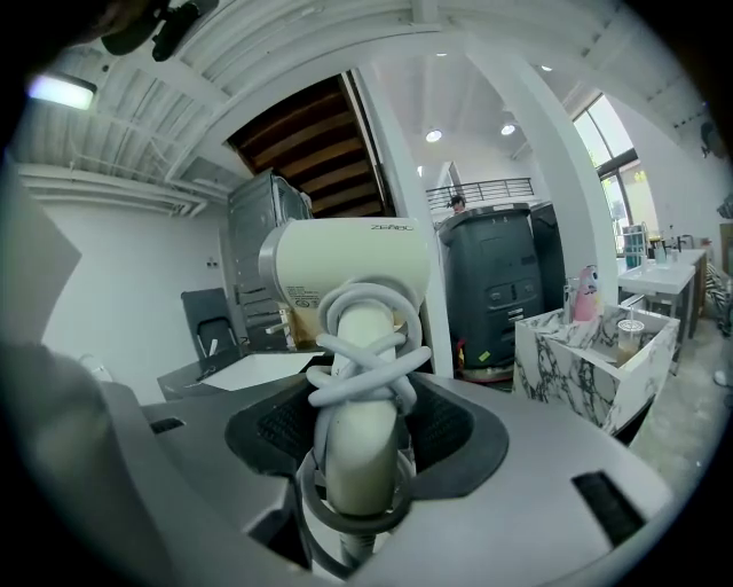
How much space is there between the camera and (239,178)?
171.8 cm

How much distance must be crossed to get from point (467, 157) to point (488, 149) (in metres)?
0.771

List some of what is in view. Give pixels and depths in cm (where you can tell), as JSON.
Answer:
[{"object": "hair dryer", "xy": [349, 259], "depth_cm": 9.7}, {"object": "cord", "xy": [361, 349]}]

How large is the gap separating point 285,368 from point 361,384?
0.589 m

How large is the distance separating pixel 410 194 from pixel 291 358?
918mm

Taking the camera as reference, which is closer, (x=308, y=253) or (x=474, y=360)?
(x=308, y=253)

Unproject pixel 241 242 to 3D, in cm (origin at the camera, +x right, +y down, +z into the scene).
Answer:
(-92.1, -35.6, 108.7)

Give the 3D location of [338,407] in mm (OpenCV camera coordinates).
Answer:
(-13, 53, 70)

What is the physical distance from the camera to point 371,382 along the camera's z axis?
0.068m

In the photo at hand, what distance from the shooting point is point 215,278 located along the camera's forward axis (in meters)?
2.115

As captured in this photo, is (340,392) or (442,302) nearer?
(340,392)

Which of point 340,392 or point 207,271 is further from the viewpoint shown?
point 207,271

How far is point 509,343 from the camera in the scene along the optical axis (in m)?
0.789

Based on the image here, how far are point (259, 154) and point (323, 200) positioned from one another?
0.940 m

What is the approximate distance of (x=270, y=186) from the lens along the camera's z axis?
3.256 ft

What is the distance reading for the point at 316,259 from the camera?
0.320 feet

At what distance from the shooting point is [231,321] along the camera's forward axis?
84.46 inches

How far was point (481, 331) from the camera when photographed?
842mm
